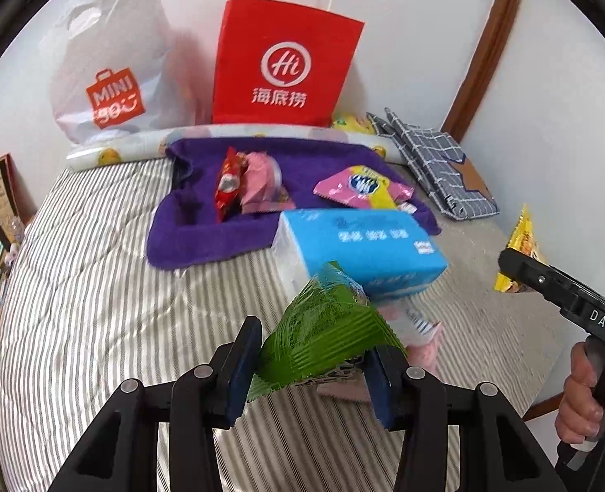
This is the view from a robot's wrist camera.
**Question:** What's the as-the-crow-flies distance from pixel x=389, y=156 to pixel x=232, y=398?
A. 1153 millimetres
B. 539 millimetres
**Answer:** B

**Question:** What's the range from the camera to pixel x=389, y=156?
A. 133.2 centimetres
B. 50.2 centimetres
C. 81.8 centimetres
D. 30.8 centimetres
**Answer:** B

